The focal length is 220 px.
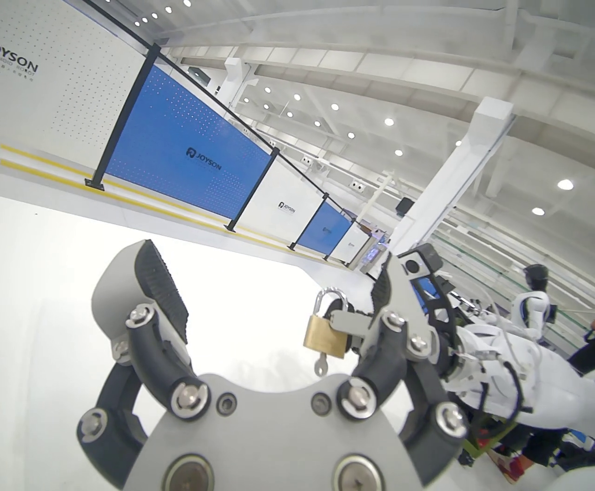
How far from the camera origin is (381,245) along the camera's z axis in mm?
6466

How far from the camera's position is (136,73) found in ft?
5.011

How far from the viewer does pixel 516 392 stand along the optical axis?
0.284 m

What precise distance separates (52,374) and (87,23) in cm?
214.5

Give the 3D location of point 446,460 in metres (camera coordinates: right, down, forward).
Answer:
(0.049, 0.064, 0.060)

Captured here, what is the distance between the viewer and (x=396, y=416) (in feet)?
1.483

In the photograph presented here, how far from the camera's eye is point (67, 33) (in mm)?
1191

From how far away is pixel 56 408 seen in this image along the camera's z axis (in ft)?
0.524

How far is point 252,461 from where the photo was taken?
54mm

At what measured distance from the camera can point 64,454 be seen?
0.139 meters

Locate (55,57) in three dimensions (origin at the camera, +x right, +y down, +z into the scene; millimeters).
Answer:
(-1454, -1225, 1222)

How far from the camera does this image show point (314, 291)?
30.23 inches

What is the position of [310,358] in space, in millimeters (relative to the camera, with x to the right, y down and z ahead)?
(58, 220, 438)
